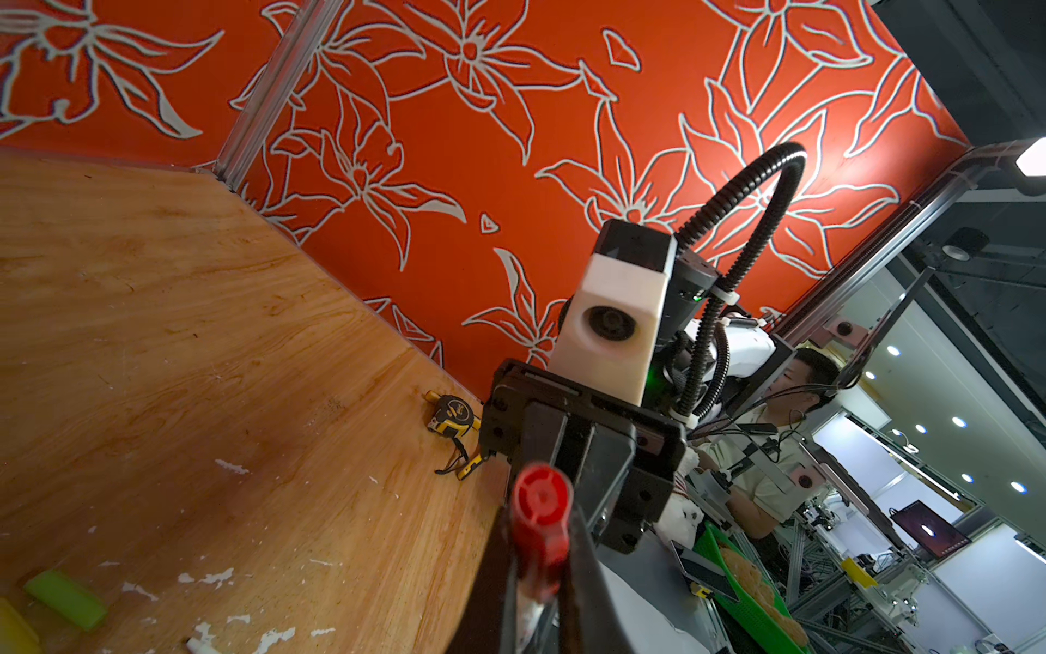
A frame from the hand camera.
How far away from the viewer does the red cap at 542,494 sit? 74 mm
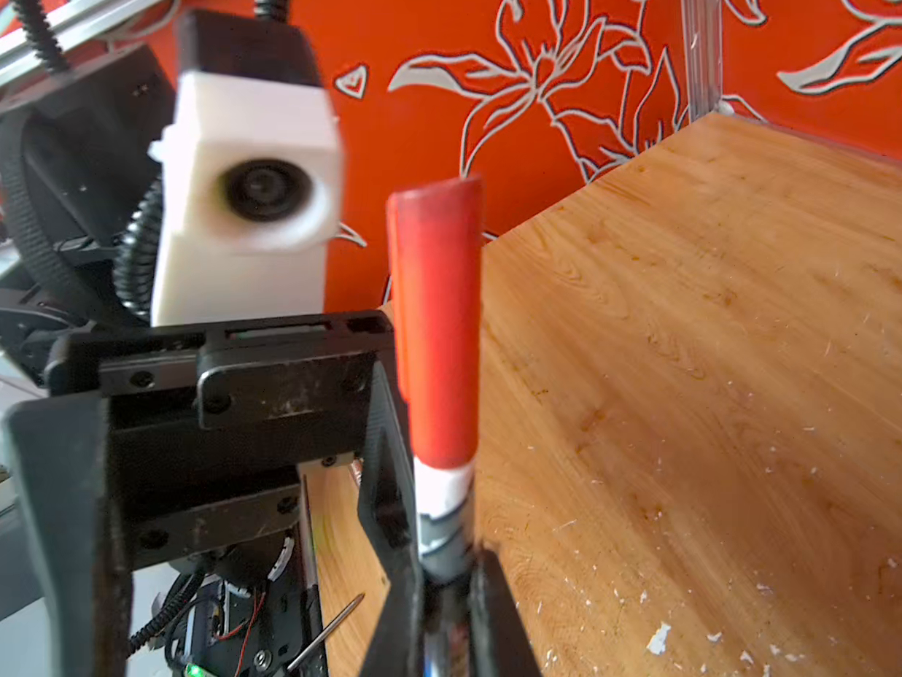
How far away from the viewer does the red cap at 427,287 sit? 64 mm
